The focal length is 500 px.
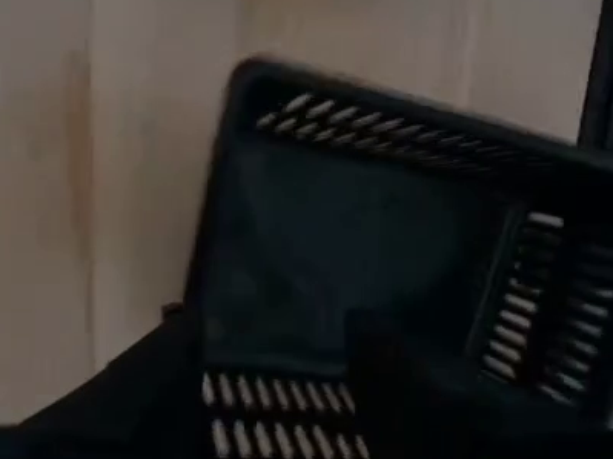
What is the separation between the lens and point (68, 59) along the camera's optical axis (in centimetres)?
14.1

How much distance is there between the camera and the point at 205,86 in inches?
6.24

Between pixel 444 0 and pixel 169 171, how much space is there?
0.375 ft

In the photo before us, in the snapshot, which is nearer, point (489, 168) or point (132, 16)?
point (132, 16)

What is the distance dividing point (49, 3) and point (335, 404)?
164 mm

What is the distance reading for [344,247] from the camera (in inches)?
7.62

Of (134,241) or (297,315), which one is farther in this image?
(297,315)

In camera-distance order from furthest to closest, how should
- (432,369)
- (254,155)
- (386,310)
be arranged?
(386,310), (254,155), (432,369)

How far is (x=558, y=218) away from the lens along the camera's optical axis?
0.720ft

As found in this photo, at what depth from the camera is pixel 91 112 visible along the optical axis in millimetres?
147

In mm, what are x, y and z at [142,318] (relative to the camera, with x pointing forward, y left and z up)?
(168, 58, -31)

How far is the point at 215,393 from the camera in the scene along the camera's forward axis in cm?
16.9

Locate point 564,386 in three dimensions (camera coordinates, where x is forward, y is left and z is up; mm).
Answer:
(202, -97, -60)

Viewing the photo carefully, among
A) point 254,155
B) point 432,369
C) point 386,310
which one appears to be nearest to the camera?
point 432,369

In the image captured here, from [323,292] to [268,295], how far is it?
0.074 feet

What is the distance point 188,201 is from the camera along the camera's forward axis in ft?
0.540

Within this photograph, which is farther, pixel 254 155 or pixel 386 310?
pixel 386 310

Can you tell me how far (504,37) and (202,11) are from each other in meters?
0.116

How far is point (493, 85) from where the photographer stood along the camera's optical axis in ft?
0.664

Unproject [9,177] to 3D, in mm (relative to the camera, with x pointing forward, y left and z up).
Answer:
(141, 91, 16)

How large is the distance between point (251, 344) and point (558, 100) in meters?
0.157

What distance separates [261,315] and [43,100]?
0.105 m

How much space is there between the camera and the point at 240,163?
0.560 feet
